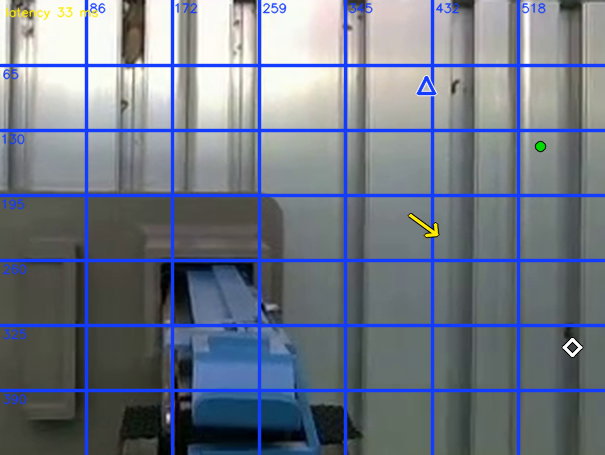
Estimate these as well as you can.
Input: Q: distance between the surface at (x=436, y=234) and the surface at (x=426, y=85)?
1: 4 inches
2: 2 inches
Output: 2
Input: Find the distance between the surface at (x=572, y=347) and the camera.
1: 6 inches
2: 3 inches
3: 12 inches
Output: 3
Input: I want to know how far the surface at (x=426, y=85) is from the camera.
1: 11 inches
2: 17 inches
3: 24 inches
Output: 1
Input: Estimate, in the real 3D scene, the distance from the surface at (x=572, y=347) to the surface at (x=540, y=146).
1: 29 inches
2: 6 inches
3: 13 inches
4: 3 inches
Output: 4
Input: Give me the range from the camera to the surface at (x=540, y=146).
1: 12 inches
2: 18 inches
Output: 1
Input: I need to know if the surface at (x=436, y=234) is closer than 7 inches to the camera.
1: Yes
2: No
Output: 2
